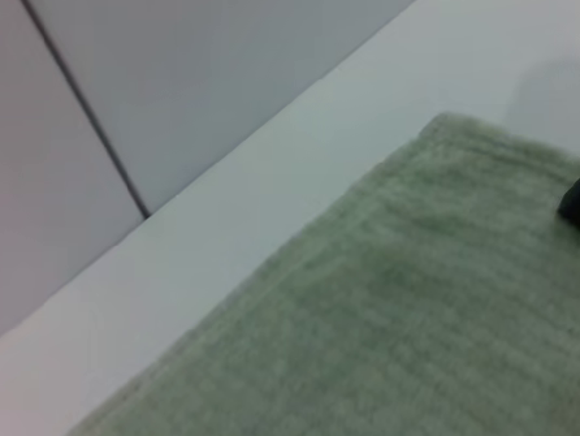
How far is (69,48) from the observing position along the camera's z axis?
0.38 m

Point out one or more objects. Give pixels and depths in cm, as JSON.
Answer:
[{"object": "grey panelled wall", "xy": [77, 68], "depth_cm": 38.8}]

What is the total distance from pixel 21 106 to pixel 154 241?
0.339 feet

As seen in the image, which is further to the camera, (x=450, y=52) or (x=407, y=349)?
(x=450, y=52)

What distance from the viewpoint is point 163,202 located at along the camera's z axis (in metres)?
0.46

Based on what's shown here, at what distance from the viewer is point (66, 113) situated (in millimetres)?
395

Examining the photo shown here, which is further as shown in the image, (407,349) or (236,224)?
(236,224)

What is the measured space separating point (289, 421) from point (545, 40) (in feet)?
0.92

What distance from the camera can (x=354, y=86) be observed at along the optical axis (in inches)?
19.26

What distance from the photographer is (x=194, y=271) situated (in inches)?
16.16

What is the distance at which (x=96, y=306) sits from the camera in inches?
16.27

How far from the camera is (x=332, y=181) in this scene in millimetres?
430

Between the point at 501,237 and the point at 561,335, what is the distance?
58 mm

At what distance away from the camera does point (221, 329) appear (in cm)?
36.9

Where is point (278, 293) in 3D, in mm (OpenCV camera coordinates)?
(-5, 36, 376)

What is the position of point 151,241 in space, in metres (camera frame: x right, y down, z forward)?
(-0.077, 0.013, 0.439)

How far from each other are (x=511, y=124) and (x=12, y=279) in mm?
274
